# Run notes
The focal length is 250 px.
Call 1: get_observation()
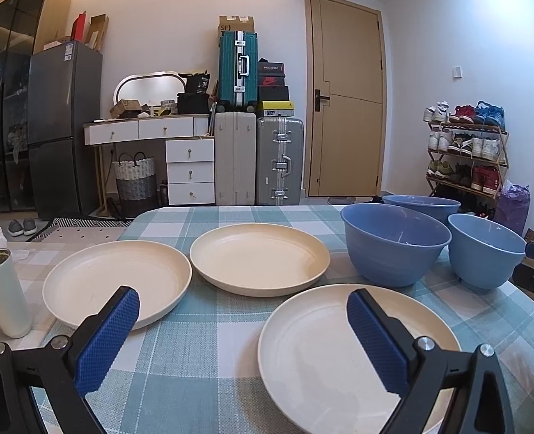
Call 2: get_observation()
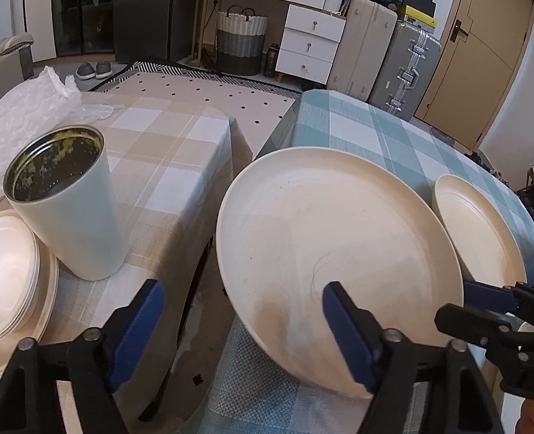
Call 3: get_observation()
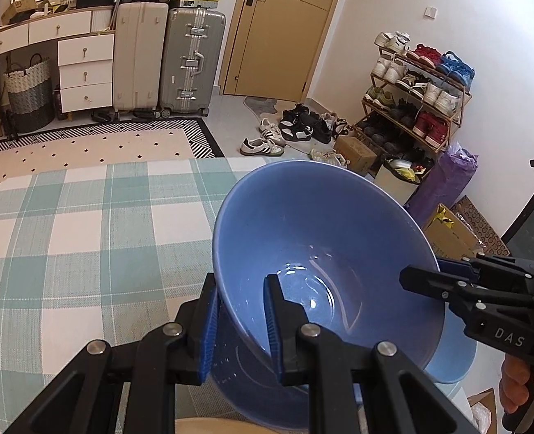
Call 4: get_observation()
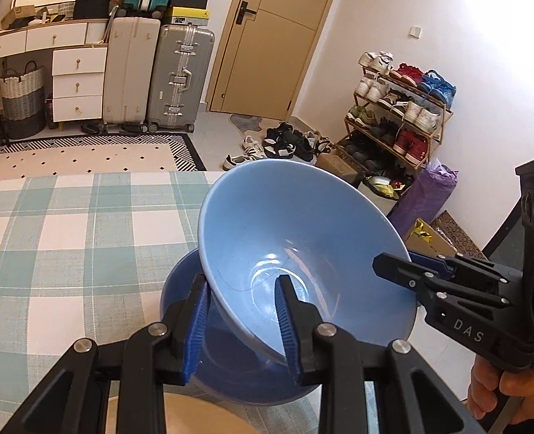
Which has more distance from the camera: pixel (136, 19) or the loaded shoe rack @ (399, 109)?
loaded shoe rack @ (399, 109)
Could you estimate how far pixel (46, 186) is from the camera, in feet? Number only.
1.3
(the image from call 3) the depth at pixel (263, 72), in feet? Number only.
8.4
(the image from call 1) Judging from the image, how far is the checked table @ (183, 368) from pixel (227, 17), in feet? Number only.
10.3
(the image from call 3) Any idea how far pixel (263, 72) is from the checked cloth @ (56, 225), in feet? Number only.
9.2
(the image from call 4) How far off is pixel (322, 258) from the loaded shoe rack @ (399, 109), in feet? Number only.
6.2
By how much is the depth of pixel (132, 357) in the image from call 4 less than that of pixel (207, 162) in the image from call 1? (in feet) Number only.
7.0
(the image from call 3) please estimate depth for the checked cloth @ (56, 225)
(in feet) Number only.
1.1
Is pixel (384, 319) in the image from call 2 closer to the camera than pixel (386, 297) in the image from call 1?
Yes.
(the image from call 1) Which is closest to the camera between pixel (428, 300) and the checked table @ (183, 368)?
checked table @ (183, 368)
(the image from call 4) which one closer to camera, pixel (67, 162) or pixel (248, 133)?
pixel (67, 162)
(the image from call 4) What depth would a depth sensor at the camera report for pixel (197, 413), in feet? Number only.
0.7
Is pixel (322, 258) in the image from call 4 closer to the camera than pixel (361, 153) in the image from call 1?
Yes.
